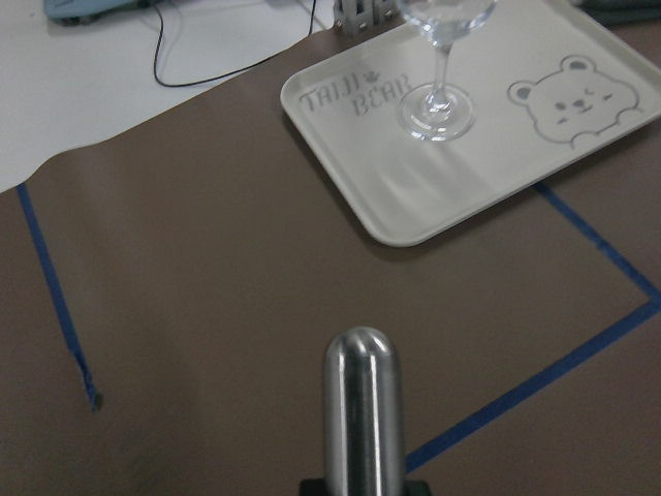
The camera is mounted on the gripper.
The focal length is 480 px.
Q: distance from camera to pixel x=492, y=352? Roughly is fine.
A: 0.35 m from the camera.
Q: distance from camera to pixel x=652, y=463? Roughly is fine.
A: 0.30 m from the camera.
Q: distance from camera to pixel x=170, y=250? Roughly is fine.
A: 0.41 m from the camera.
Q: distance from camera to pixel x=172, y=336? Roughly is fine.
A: 0.38 m from the camera.
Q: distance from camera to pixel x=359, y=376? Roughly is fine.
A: 0.14 m from the camera.
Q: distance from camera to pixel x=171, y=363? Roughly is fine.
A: 0.37 m from the camera.
